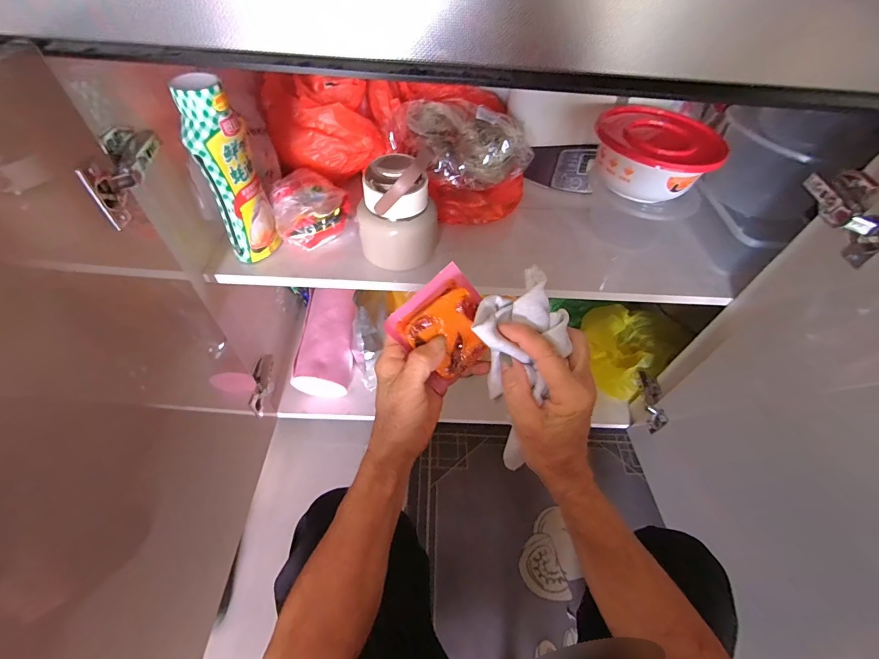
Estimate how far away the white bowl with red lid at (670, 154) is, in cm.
53.5
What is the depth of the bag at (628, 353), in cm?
85.7
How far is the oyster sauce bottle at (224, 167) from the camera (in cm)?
49.1
